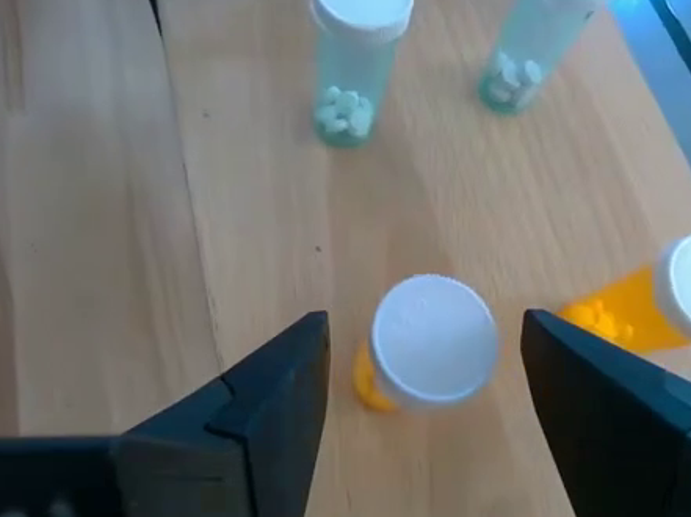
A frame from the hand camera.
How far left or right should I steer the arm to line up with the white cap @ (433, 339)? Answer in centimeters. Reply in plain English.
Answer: Laterally, the white cap @ (433, 339) lies away from the gripper tips by 0.1 centimeters left.
